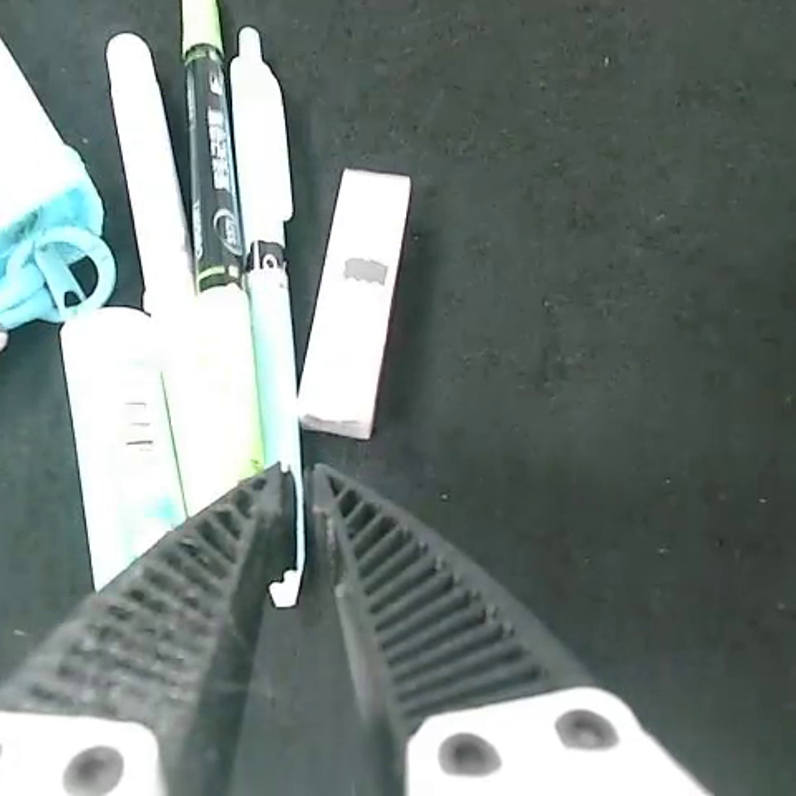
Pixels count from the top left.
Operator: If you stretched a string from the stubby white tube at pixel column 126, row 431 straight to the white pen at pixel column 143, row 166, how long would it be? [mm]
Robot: I get 64 mm.
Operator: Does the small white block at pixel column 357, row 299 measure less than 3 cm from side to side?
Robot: yes
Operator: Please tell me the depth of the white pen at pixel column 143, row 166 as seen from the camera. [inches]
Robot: It's 7.0 in away.
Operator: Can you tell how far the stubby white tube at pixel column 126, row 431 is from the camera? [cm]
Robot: 15.7 cm or so.
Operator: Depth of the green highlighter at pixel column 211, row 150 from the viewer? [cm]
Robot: Its depth is about 17.8 cm.
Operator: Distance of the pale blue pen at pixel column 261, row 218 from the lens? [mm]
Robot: That's 176 mm.
